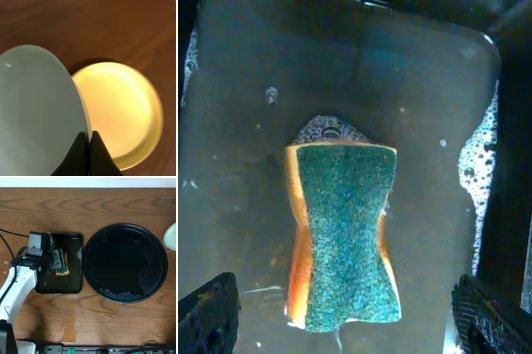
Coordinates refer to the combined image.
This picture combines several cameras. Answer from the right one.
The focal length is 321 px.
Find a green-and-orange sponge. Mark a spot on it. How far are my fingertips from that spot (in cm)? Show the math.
Where the fingertips would meet: pixel (343, 290), depth ≈ 9.5 cm
Green-and-orange sponge: pixel (346, 236), depth ≈ 15.1 cm
Ahead = object depth - fingertip depth = 15.1 - 9.5 = 5.6 cm
Right of the fingertips ≈ 0.1 cm
Down from the fingertips ≈ -0.6 cm
Total distance = sqrt(ahead^2 + right^2 + down^2) = sqrt(5.6^2 + 0.1^2 + (-0.6)^2) = 5.6 cm
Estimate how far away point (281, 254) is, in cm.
17.2
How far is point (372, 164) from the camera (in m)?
0.154
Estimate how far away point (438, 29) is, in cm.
18.9
